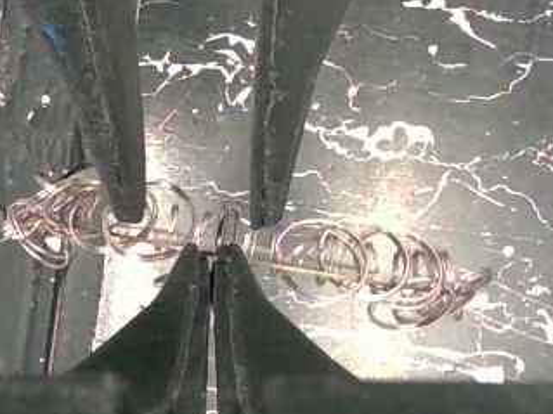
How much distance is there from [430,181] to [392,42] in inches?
3.66

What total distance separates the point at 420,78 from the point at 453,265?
12.2 cm

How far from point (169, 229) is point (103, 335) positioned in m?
0.084

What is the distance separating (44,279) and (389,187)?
23.8 cm

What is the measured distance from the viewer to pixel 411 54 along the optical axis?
1.457 ft

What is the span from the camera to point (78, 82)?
108mm

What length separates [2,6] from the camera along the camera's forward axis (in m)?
0.448

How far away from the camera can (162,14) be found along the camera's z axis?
1.465ft

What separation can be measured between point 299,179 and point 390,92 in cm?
8.2

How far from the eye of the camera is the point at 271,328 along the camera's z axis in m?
0.097

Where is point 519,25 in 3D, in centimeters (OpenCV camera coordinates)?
(15.5, -11.7, 44.3)

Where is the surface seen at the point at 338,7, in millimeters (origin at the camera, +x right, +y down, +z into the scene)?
(9, -30, 103)

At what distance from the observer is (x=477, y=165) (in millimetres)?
444

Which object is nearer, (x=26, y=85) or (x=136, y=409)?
(x=136, y=409)

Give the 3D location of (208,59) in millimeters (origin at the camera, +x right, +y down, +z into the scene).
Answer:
(-45, -98, 446)

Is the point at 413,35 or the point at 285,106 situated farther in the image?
the point at 413,35

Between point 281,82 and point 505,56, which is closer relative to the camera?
point 281,82

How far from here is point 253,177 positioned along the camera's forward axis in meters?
0.131

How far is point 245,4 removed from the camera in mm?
445

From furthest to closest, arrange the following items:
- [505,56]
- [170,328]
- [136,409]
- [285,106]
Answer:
1. [505,56]
2. [285,106]
3. [170,328]
4. [136,409]

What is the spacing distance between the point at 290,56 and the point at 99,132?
3.6cm

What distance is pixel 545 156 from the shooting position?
0.444 m

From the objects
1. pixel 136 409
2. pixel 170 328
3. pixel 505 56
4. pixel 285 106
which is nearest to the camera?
pixel 136 409
